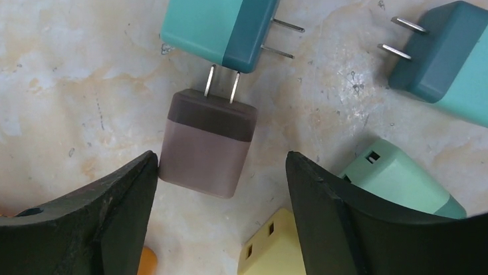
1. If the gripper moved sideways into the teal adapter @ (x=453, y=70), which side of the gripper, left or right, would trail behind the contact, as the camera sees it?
left
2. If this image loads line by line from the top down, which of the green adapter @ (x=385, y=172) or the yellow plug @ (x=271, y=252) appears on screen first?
the green adapter
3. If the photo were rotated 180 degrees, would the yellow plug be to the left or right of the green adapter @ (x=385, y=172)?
right
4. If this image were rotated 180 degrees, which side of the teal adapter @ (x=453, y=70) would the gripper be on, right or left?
right
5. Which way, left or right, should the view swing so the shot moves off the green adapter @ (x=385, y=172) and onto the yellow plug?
left
